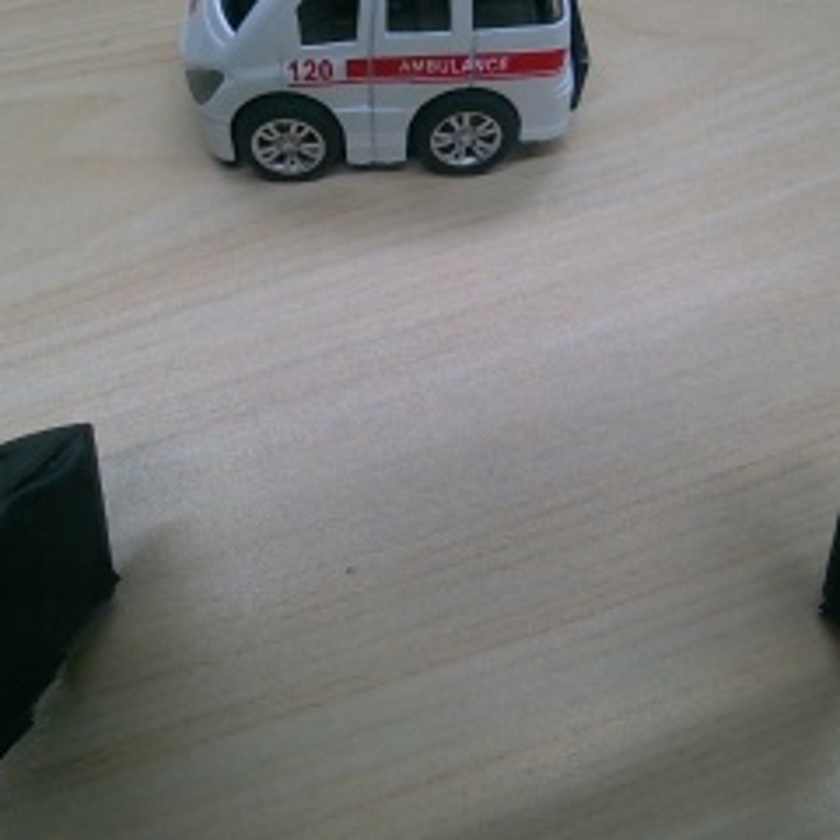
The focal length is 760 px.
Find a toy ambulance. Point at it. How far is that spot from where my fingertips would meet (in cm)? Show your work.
Where the fingertips would meet: at (463, 471), depth ≈ 11.4 cm
Toy ambulance: at (386, 82), depth ≈ 11.1 cm
Forward = object depth - fingertip depth = 11.1 - 11.4 = -0.3 cm
Right of the fingertips ≈ -1.1 cm
Down from the fingertips ≈ -5.7 cm
Total distance = sqrt(forward^2 + right^2 + down^2) = sqrt((-0.3)^2 + (-1.1)^2 + (-5.7)^2) = 5.8 cm
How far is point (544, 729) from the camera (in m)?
0.09
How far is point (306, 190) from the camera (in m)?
0.13
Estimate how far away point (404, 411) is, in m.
0.11
